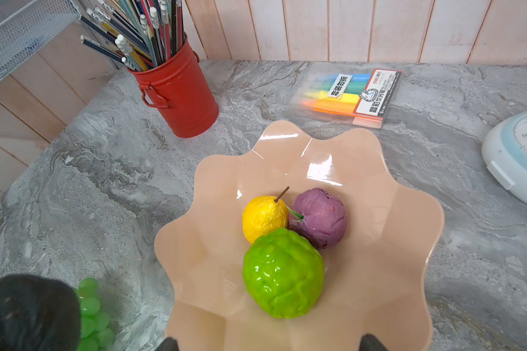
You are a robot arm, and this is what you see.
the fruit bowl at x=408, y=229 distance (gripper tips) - 0.17 meters
